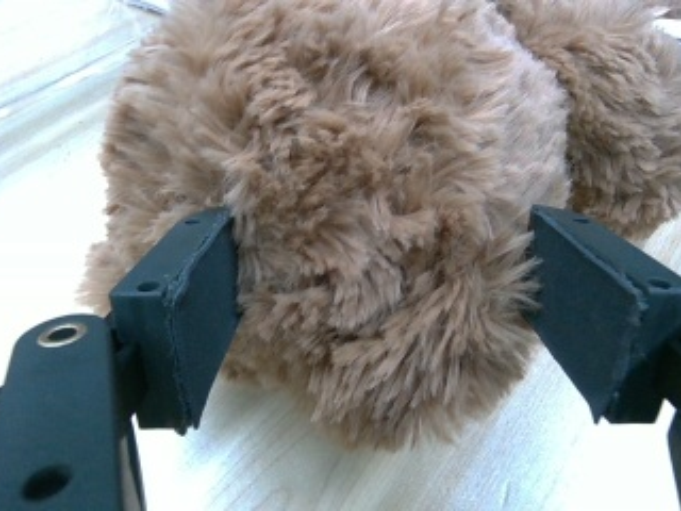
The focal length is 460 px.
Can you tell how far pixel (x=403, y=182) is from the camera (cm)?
Close to 9.5 cm.
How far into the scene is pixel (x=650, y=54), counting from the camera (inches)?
I'd say 5.2 in.
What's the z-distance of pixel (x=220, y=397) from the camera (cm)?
It's about 17.5 cm away.
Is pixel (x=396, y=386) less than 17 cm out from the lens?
yep
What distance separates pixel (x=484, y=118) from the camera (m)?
0.097 m from the camera.
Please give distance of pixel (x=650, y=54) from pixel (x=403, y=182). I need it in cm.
Roughly 9.7 cm in a straight line.
